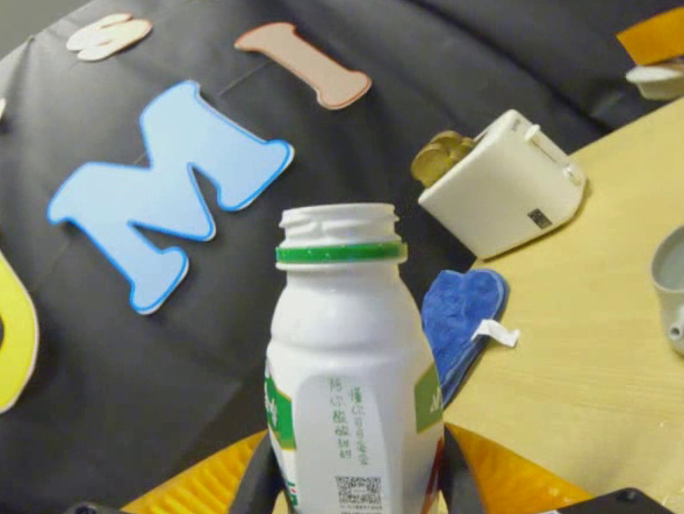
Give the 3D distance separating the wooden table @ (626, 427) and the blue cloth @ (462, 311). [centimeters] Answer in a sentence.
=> The distance from the wooden table @ (626, 427) to the blue cloth @ (462, 311) is 28.1cm.
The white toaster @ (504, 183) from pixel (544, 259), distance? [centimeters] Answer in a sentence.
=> The distance separating the white toaster @ (504, 183) and pixel (544, 259) is roughly 11.9cm.
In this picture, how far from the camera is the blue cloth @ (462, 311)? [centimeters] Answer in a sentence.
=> The estimated depth of the blue cloth @ (462, 311) from the camera is 42.6cm.
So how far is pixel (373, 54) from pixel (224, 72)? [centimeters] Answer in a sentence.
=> The 3D distance between pixel (373, 54) and pixel (224, 72) comes to 31.6cm.
